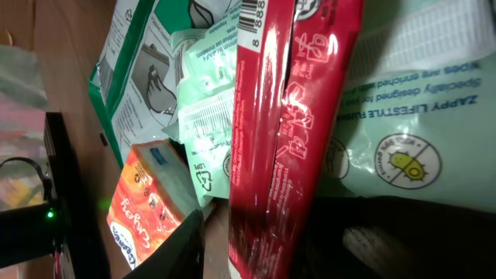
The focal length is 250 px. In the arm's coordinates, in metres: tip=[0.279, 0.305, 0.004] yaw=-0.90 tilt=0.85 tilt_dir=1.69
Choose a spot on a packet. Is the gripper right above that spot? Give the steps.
Packet: at (153, 200)
Spot straight below the gripper: (245, 230)
Gap right in the picture ≈ -0.045 m
Gap up in the picture ≈ 0.005 m
Picture right, in the arm's axes = (cos(yaw), sin(yaw)) = (cos(-0.90), sin(-0.90)) = (0.622, -0.783)
Picture up, in the arm's axes = (-sin(yaw), cos(yaw)) = (0.783, 0.622)
Move = gap right × picture right + gap up × picture up = -0.045 × (0.622, -0.783) + 0.005 × (0.783, 0.622) = (-0.024, 0.038) m
Goal = tip + move = (0.279, 0.305) + (-0.024, 0.038) = (0.255, 0.343) m
Length of the move = √((-0.024)² + 0.038²) = 0.045 m
Lined up (within 0.02 m)? 0.045 ≥ 0.02, so no
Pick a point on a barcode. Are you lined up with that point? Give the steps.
Barcode: at (105, 72)
Spot straight below the gripper: (245, 230)
Gap right in the picture ≈ -0.150 m
Gap up in the picture ≈ 0.083 m
Picture right, in the arm's axes = (cos(yaw), sin(yaw)) = (cos(-0.90), sin(-0.90)) = (0.622, -0.783)
Picture up, in the arm's axes = (-sin(yaw), cos(yaw)) = (0.783, 0.622)
Move = gap right × picture right + gap up × picture up = -0.150 × (0.622, -0.783) + 0.083 × (0.783, 0.622) = (-0.028, 0.169) m
Goal = tip + move = (0.279, 0.305) + (-0.028, 0.169) = (0.251, 0.474) m
Length of the move = √((-0.028)² + 0.169²) = 0.171 m
Lined up (within 0.02 m)? 0.171 ≥ 0.02, so no
